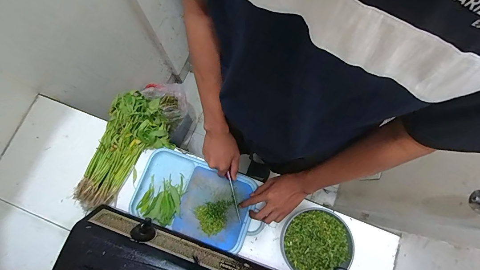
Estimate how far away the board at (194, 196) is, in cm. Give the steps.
Opposite edges: (138, 180), (263, 228)
Actual size ≈ 34.2 cm
Size in pixels = √((263 - 138)² + (228 - 180)²) = 134 px
Focal length ≈ 250 px
Depth = focal length · actual size / size in pixels = 250 · 34.2 / 134 = 63.8 cm
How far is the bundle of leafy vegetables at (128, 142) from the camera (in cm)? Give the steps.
Opposite edges: (138, 90), (87, 211)
Actual size ≈ 35.5 cm
Size in pixels = √((138 - 87)² + (211 - 90)²) = 131 px
Depth = focal length · actual size / size in pixels = 250 · 35.5 / 131 = 67.7 cm
